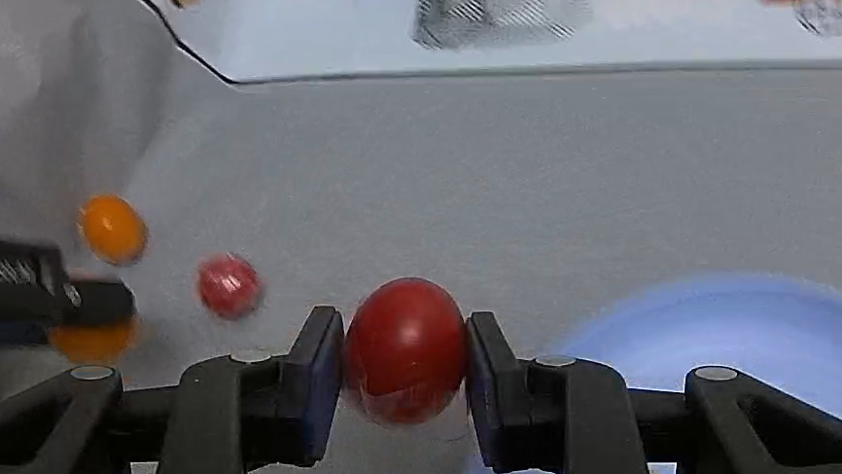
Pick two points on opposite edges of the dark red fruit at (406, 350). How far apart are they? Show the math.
Physical size ≈ 2.8 cm
Edges: (406, 278), (406, 422)
Size in pixels = 422 − 278 = 144 px
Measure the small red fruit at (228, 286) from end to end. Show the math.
Physical size ≈ 3.3 cm
Edges: (213, 256), (243, 316)
Size in pixels = √((243 − 213)² + (316 − 256)²) = 67 px
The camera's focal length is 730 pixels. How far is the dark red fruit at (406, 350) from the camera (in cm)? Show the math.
Depth = focal length × physical size / size in pixels = 730 × 2.8 / 144 = 14.2 cm
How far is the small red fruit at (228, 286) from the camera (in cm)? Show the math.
Depth = focal length × physical size / size in pixels = 730 × 3.3 / 67 = 36.0 cm
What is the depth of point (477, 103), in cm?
43.4
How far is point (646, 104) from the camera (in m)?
0.397
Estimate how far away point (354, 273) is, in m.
0.364
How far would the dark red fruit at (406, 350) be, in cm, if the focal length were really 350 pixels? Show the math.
Depth = focal length × physical size / size in pixels = 350 × 2.8 / 144 = 6.8 cm
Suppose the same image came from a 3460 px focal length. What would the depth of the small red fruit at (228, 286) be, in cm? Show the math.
Depth = focal length × physical size / size in pixels = 3460 × 3.3 / 67 = 170.4 cm
